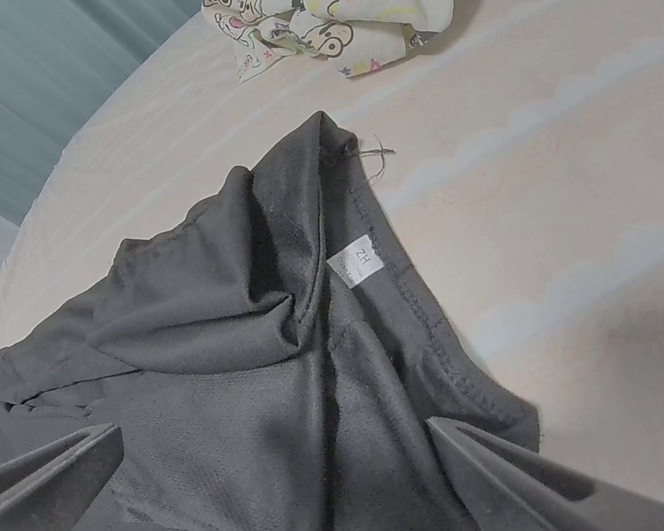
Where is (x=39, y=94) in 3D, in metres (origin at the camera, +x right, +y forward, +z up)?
(-1.439, 1.143, 0.899)

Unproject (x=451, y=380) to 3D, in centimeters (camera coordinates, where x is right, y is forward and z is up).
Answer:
(4.1, 10.7, -3.8)

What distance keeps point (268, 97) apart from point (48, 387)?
0.317m

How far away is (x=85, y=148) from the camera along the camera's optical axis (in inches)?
28.40

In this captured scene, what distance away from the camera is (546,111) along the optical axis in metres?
0.133

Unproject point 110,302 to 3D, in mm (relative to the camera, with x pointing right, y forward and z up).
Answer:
(-155, 199, -27)

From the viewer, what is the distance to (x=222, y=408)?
125 mm

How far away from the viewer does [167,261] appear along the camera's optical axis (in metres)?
0.189

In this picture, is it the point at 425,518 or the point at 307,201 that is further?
the point at 307,201

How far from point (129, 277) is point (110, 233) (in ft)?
0.517

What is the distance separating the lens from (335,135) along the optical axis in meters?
0.176

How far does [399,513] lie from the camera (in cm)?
8.5

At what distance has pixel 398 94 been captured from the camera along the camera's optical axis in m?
0.185

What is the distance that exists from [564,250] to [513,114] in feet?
0.237

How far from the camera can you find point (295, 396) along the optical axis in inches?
4.60

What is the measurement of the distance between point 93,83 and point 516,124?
5.988 ft

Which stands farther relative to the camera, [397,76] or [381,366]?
[397,76]

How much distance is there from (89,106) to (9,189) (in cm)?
94.7

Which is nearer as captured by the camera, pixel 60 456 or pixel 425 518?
pixel 60 456

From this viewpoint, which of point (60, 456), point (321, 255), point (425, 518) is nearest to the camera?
point (60, 456)

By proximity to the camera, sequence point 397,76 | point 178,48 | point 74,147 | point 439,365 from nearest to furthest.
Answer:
point 439,365, point 397,76, point 178,48, point 74,147

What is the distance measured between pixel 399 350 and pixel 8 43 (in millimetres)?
1993

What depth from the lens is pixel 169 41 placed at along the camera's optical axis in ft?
2.743
